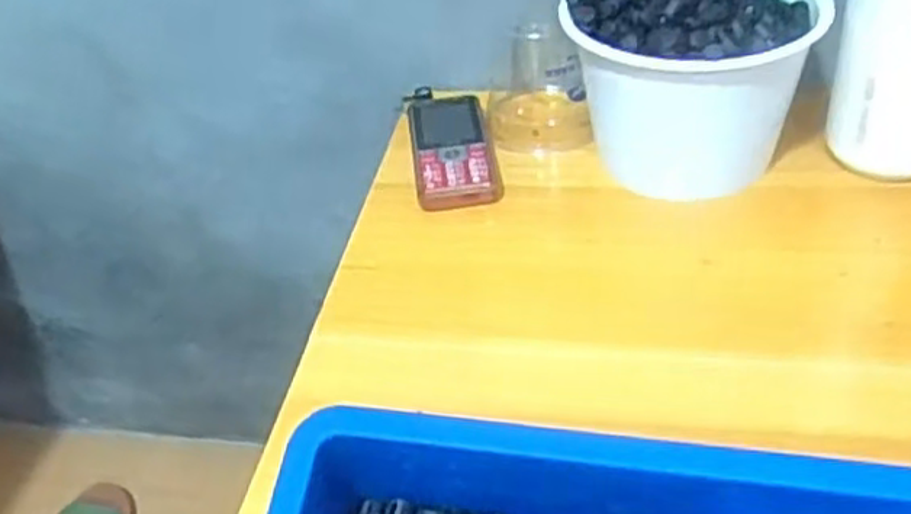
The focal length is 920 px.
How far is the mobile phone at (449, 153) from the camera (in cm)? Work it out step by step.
Edge pixels: (451, 97), (463, 207)
True span parallel to the image plane ≈ 8.3 cm
Span in pixels = sqrt((463 - 451)^2 + (207 - 97)^2) = 111 px
Depth = focal length * true span / span in pixels = 920 * 8.3 / 111 = 68.8 cm
